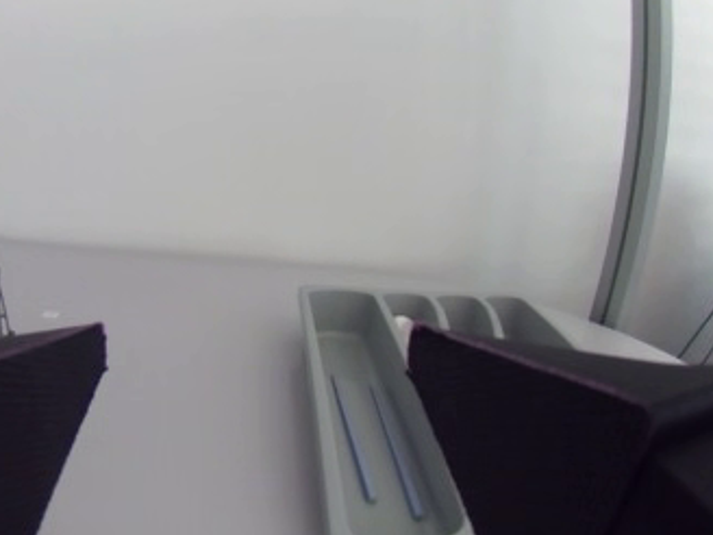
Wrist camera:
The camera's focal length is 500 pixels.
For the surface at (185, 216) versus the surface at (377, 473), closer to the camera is the surface at (377, 473).
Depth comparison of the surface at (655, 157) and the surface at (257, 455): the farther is the surface at (655, 157).
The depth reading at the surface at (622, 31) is 819 mm.
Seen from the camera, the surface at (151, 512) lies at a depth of 273 mm.
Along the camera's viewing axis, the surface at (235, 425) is 386 mm out.
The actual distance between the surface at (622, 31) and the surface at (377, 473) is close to 936 mm.
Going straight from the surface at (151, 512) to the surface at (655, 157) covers 727 mm.
